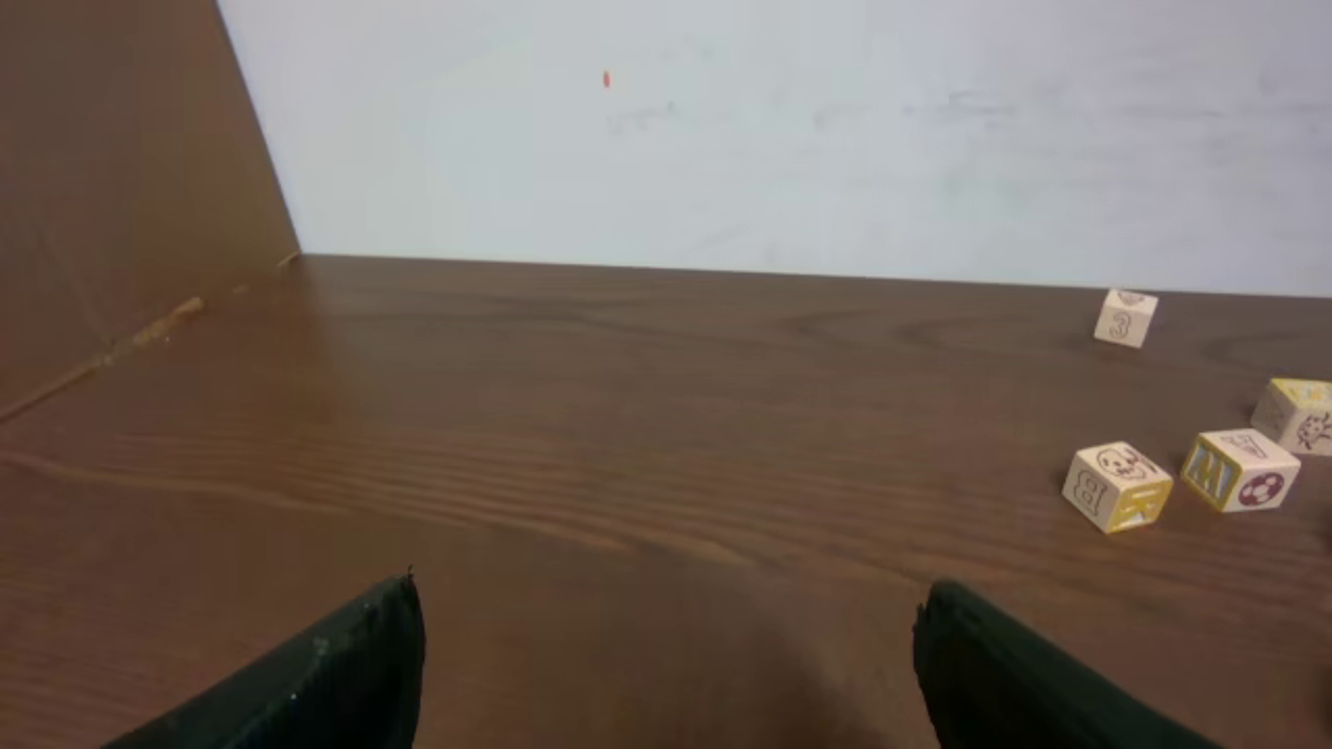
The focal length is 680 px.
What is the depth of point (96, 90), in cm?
50.5
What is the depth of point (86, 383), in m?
0.501
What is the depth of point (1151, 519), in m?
0.328
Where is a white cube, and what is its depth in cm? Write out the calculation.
Position in the image: (1131, 308)
Edge pixels: (1117, 343), (1133, 293)
Apparent size = √((1133 - 1117)² + (343 - 293)²) = 52 px
Real size ≈ 3.6 cm
Depth = focal length · real size / apparent size = 680 · 3.6 / 52 = 47.1 cm
